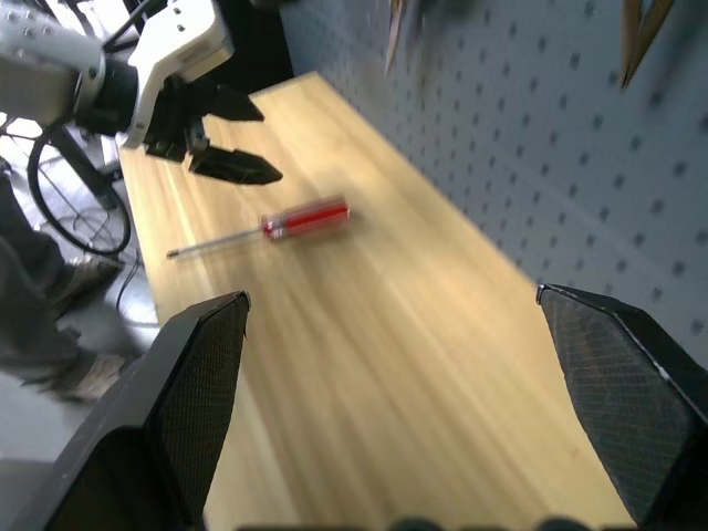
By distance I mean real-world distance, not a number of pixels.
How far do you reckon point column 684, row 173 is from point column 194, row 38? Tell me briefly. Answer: About 11.1 inches, straight-line.
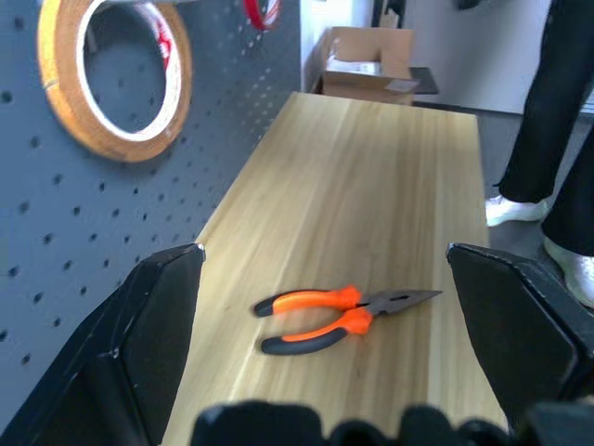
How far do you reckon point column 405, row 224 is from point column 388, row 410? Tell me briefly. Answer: About 7.6 inches, straight-line.
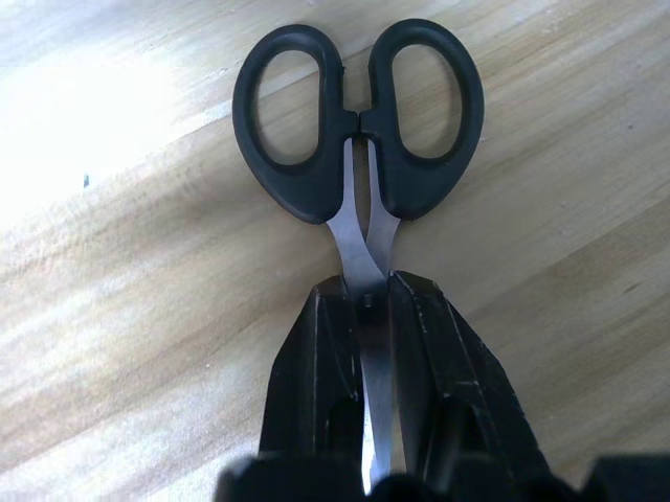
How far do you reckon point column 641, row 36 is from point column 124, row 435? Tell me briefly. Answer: About 7.4 inches, straight-line.
